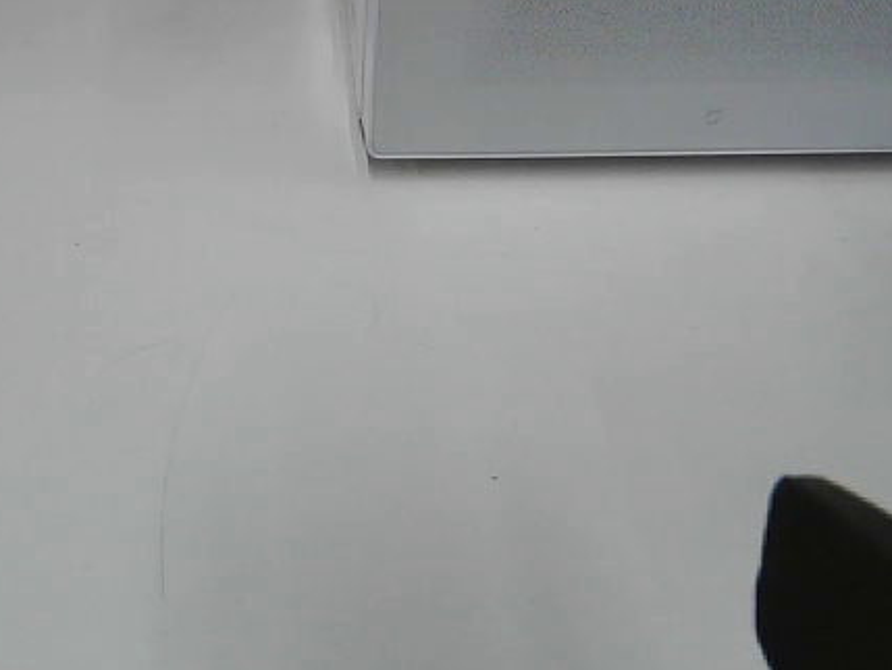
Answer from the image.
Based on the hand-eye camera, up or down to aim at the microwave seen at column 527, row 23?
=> up
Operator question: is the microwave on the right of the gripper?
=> yes
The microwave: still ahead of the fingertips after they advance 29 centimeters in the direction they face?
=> yes
